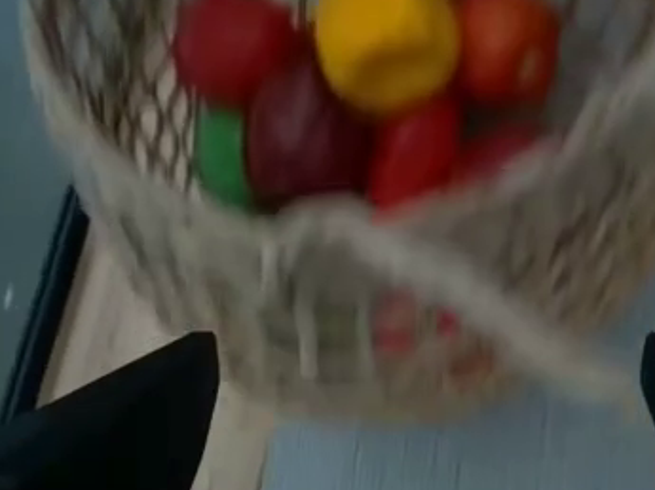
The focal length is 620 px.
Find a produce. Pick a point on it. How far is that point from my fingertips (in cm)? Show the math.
Where the fingertips would meet: at (440, 366), depth ≈ 11.0 cm
Produce: at (380, 65), depth ≈ 31.9 cm
Forward = object depth − fingertip depth = 31.9 − 11.0 = 20.9 cm
Right of the fingertips ≈ -1.2 cm
Down from the fingertips ≈ -12.0 cm
Straight-line distance = √(forward² + right² + down²) = √(20.9² + (-1.2)² + (-12.0)²) = 24.1 cm
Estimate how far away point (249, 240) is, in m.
0.212
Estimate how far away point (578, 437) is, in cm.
36.1
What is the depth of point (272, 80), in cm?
35.9
